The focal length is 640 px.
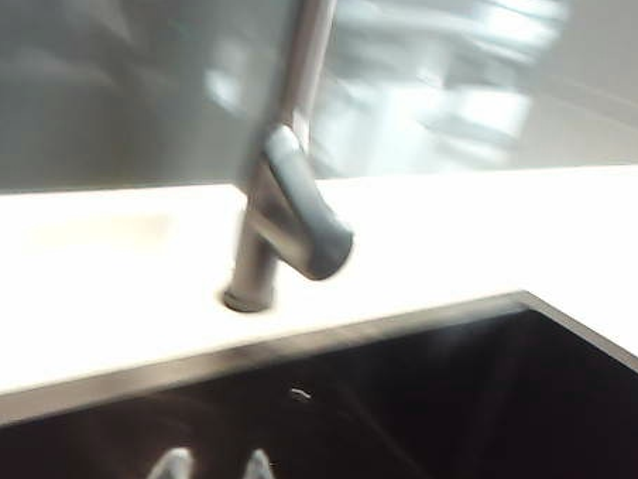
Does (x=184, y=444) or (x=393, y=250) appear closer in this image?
(x=184, y=444)

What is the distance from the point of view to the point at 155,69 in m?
0.424

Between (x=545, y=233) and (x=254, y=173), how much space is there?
457mm

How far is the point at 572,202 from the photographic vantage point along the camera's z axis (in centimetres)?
78.7

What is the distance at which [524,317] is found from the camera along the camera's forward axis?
542mm

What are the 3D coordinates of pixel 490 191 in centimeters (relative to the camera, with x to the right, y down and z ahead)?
(18.3, -5.2, 69.9)

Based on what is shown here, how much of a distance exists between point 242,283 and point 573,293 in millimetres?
341

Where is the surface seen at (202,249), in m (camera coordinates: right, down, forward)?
(-0.088, 0.007, 0.477)

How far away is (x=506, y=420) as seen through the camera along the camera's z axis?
1.839ft

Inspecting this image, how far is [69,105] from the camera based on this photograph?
0.400 meters

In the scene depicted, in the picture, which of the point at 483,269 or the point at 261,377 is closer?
the point at 261,377

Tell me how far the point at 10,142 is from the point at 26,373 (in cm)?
14.6

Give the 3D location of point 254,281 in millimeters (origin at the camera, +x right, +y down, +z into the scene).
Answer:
(-43, 29, 431)

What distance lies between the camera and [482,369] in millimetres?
538

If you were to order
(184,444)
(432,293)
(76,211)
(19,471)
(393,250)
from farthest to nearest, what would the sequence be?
(393,250), (432,293), (76,211), (184,444), (19,471)

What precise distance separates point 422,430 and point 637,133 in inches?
21.58

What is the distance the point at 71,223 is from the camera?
411 millimetres

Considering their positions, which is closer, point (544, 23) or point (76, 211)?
point (76, 211)

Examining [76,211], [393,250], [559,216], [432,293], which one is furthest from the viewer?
[559,216]

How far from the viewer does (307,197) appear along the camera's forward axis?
38.1 cm

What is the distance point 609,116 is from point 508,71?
215 millimetres

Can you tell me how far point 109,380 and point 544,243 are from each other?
53.0 centimetres

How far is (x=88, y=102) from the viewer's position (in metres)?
0.406
